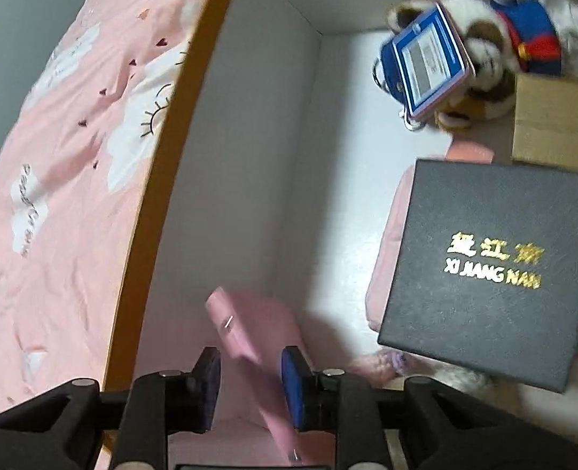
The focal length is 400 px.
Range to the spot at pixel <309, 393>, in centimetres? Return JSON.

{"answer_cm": 10.2}

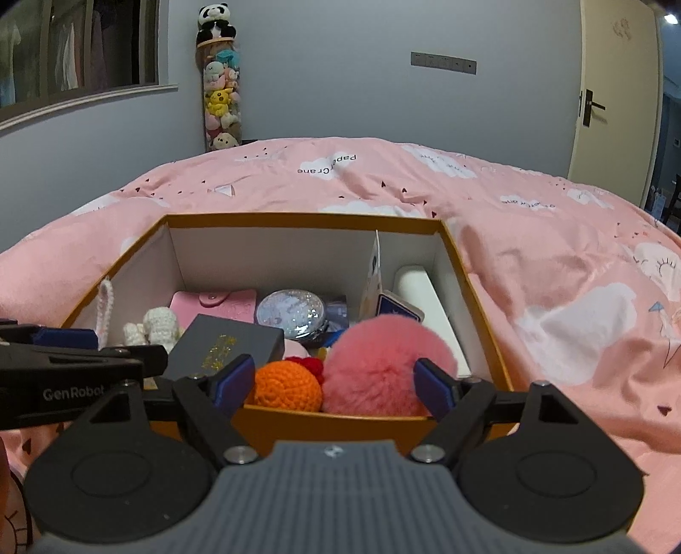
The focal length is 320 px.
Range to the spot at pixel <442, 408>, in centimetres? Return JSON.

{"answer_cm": 10.1}

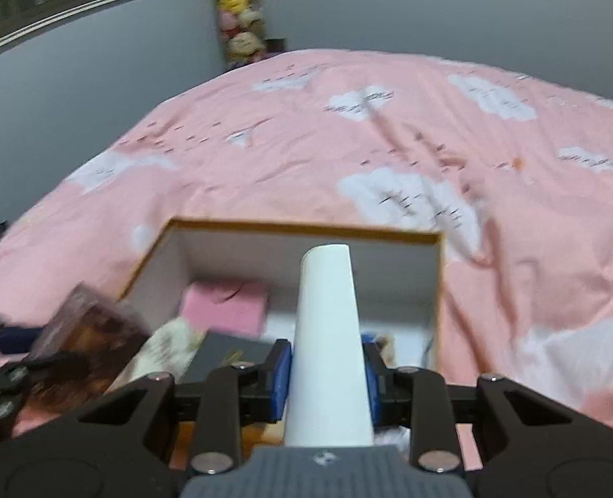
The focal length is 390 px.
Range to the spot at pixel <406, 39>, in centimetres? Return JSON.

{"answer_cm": 186.7}

